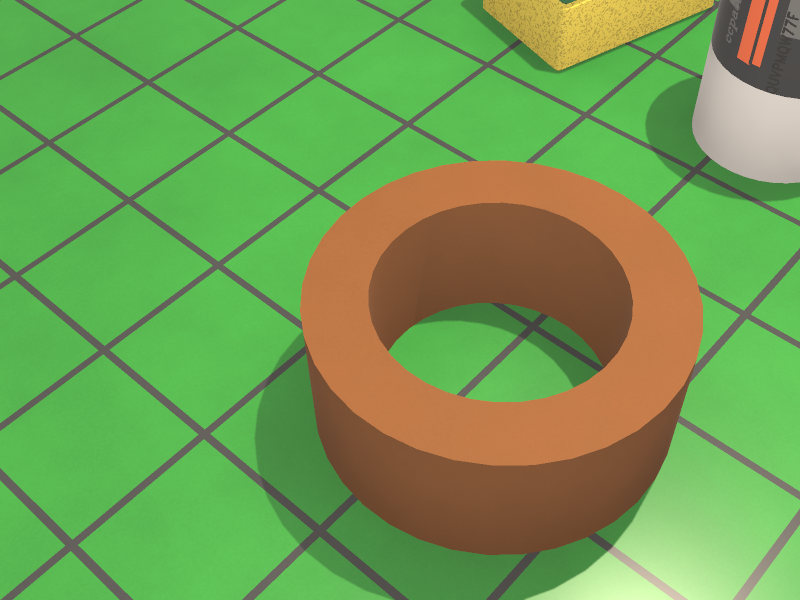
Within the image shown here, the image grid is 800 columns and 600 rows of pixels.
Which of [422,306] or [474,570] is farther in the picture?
[422,306]

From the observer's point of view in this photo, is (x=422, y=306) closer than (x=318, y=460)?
No

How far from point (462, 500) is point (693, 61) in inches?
9.99

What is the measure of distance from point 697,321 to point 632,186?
11.7 cm

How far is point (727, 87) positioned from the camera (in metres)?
0.388

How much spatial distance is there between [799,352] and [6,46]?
1.163ft

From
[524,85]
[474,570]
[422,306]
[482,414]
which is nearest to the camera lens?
[482,414]

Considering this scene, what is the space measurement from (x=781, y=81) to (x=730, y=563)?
17.0cm

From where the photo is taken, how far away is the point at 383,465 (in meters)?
0.289

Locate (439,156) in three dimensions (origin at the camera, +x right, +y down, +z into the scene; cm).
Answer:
(1.6, -5.6, 41.7)

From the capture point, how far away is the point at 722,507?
1.028 ft

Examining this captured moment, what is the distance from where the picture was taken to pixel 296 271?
0.379 meters

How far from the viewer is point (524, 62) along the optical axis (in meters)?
0.455

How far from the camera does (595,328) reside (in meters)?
0.345

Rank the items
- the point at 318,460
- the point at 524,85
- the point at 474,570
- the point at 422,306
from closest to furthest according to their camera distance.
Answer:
the point at 474,570, the point at 318,460, the point at 422,306, the point at 524,85

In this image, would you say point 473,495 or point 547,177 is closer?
point 473,495

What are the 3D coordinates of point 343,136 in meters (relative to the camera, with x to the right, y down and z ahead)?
(-0.023, -0.066, 0.427)

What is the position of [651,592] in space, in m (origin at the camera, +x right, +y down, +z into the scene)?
(0.070, 0.082, 0.297)

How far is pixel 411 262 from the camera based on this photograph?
0.337m

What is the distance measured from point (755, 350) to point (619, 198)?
0.236ft

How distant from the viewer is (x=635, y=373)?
28.7 centimetres

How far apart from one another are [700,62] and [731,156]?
6.8 centimetres

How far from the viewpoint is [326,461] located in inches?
12.87
